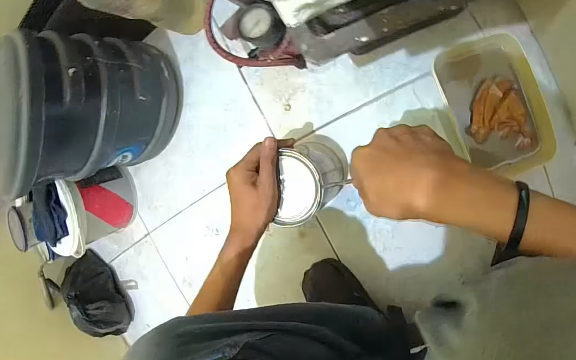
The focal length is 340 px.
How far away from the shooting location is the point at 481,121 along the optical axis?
0.42 meters

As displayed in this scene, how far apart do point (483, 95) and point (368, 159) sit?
255mm

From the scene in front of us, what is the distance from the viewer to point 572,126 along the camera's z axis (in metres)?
0.40

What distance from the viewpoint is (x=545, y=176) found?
0.44 metres

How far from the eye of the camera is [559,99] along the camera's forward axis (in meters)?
0.40

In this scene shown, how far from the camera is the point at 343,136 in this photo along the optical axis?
1.780 ft

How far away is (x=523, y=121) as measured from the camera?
394mm

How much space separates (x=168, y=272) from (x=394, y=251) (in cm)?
53.1

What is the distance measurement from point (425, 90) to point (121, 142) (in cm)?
51.8

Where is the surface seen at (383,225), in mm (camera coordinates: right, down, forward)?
(160, 77, 545)

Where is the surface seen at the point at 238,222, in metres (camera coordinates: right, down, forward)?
(-0.066, 0.055, 0.444)

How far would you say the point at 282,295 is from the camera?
0.66 metres

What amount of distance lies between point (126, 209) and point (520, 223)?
2.519ft

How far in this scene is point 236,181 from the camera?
0.45m

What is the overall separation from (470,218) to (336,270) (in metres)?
0.37

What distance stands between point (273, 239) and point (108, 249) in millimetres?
539

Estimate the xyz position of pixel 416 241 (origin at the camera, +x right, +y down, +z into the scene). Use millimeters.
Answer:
(216, 102, 529)

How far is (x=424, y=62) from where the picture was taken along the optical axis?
18.63 inches
